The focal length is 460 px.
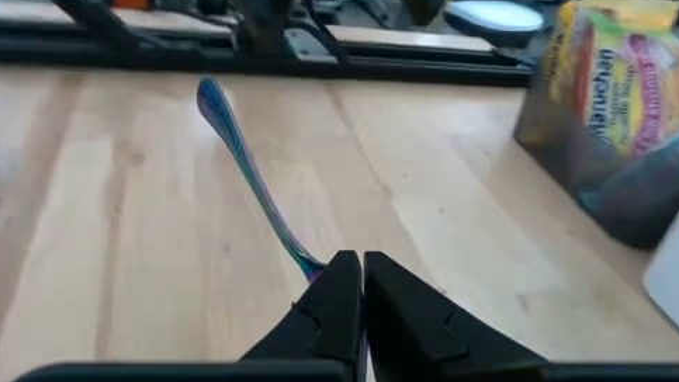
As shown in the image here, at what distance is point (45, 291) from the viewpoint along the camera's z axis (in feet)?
0.74

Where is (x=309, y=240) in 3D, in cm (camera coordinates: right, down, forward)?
(-2.0, 3.3, 29.6)

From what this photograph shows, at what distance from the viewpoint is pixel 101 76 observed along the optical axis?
1.376 feet

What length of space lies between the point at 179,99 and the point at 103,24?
0.10 meters

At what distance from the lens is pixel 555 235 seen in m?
0.35

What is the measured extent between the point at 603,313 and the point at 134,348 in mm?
278

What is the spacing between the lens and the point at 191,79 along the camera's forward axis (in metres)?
0.45

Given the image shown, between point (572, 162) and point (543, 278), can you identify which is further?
point (572, 162)

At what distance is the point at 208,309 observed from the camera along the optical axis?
0.24m

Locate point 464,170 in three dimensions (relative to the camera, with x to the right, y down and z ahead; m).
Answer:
(0.108, -0.018, 0.404)

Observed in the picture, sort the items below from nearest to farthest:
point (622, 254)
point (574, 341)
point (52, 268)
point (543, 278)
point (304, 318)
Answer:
point (304, 318)
point (52, 268)
point (574, 341)
point (543, 278)
point (622, 254)

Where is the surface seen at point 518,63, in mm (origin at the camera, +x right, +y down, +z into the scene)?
(235, -168, 613)

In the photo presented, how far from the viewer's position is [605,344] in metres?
0.28

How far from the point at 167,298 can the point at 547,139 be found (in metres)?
0.36

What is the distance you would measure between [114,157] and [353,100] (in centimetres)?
24.6

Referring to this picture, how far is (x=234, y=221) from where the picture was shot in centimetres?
29.7

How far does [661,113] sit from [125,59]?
493mm

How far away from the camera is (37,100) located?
36.6 cm

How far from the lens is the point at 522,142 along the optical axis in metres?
0.46

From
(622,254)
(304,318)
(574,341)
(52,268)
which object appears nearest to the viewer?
(304,318)

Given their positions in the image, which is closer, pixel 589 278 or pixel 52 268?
pixel 52 268

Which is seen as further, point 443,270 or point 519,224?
point 519,224

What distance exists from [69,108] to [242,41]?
18.9cm
